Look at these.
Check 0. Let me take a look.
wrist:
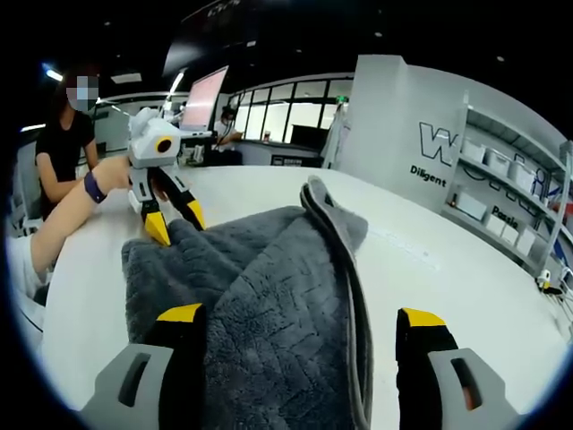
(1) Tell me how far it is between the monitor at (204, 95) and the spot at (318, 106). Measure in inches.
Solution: 143.1
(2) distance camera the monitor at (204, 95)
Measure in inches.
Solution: 20.2
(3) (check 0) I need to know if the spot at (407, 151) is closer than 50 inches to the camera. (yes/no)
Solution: No.
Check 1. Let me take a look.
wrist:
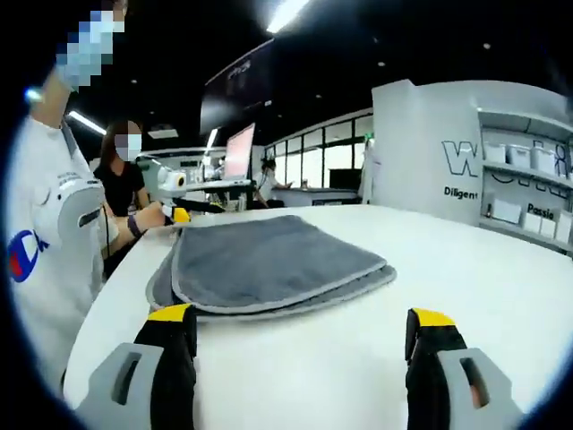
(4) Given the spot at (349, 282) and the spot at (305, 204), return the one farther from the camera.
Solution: spot at (305, 204)
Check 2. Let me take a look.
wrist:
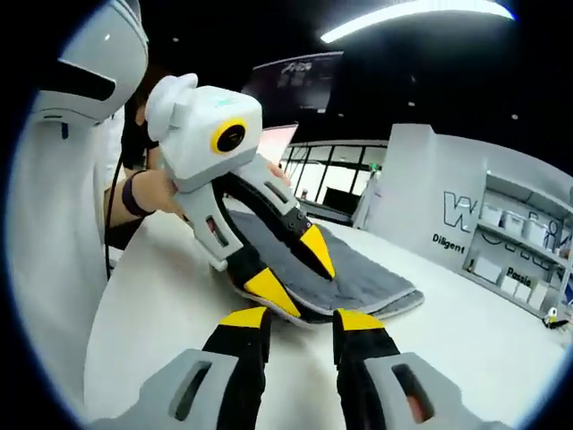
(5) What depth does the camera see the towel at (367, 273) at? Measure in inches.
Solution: 11.7
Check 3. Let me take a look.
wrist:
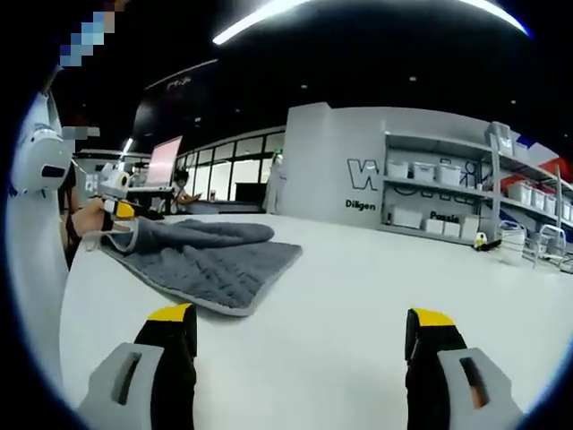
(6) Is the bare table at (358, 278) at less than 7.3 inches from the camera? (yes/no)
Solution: No.
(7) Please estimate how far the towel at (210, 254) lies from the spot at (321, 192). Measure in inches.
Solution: 104.0
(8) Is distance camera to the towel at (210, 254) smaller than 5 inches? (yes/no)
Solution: No.
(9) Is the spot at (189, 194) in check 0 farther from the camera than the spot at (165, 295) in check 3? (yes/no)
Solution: Yes.
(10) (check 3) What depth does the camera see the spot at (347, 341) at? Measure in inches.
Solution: 5.2
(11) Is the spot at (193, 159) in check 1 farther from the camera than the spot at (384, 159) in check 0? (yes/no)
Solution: Yes.
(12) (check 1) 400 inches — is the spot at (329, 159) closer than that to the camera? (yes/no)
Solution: Yes.
